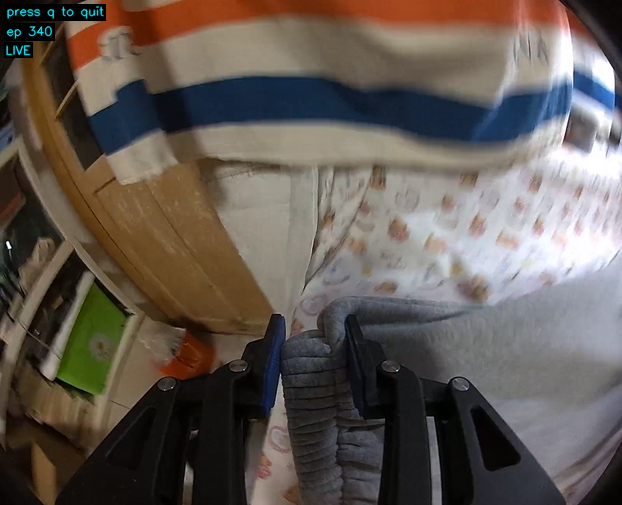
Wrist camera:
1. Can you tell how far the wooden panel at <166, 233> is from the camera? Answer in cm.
approx. 73.2 cm
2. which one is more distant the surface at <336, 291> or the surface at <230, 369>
the surface at <336, 291>
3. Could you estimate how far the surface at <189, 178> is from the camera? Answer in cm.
approx. 58.2 cm
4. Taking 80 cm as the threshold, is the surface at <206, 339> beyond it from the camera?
yep
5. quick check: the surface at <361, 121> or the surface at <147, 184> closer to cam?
the surface at <361, 121>
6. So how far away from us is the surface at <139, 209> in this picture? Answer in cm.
approx. 65.9 cm
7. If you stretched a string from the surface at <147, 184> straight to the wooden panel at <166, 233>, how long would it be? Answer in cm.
approx. 19.9 cm
